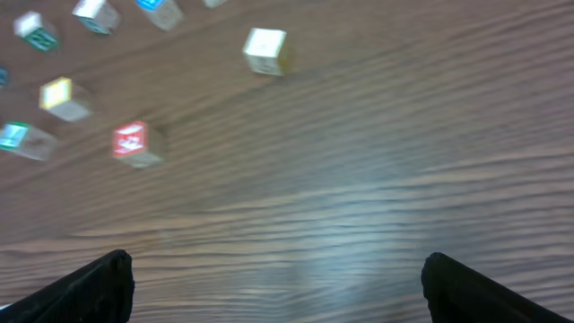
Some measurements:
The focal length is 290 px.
[request] what's the real distance pixel (63,29) to pixel (377,155)
Tell me briefly.
[reply] They're about 18 inches apart.
[request] How far does the camera sit from pixel (371,36)? Tell me briefly.
[reply] I'd estimate 11 inches.
[request] Report the depth value at pixel (385,292). Tell me briefly.
[reply] 8 inches, roughly.
[request] Which one's further back, pixel (264,295) or pixel (63,29)? Tell me briefly.
[reply] Pixel (63,29) is more distant.
